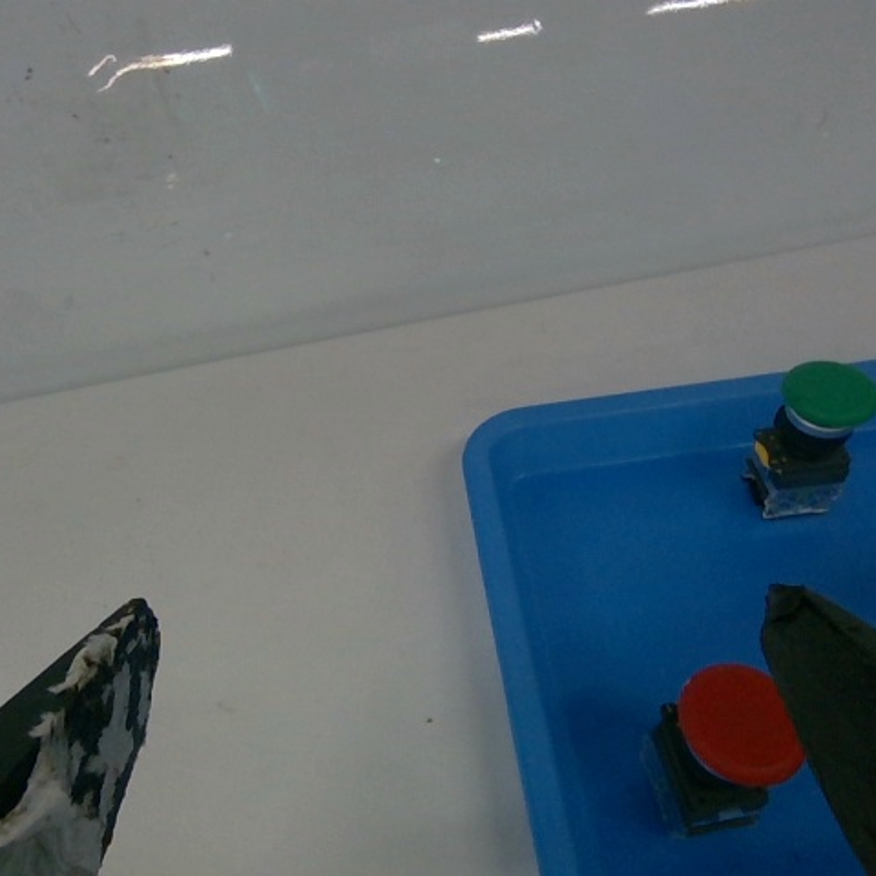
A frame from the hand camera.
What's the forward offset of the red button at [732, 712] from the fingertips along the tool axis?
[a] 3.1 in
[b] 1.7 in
a
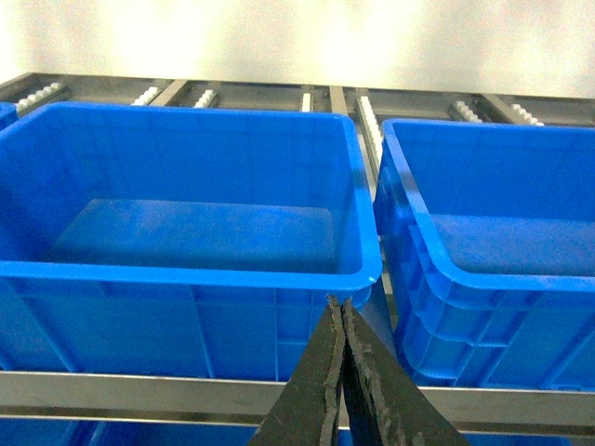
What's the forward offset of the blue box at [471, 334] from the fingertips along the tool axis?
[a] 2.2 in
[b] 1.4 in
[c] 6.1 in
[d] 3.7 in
c
